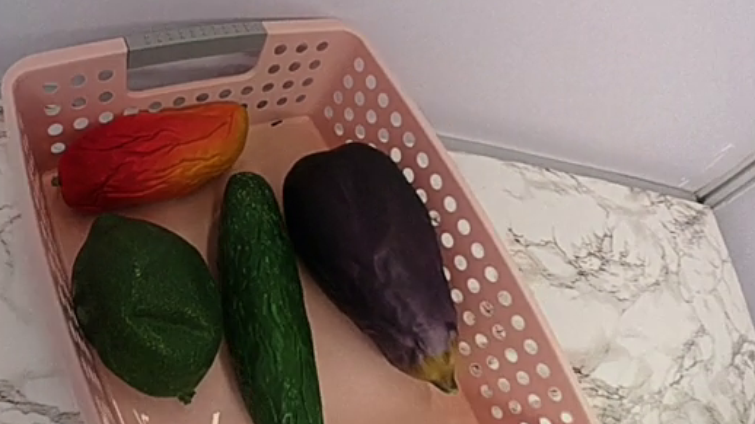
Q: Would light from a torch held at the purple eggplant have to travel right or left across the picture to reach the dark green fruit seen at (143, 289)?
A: left
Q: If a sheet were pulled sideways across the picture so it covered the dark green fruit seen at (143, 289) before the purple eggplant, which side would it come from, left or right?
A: left
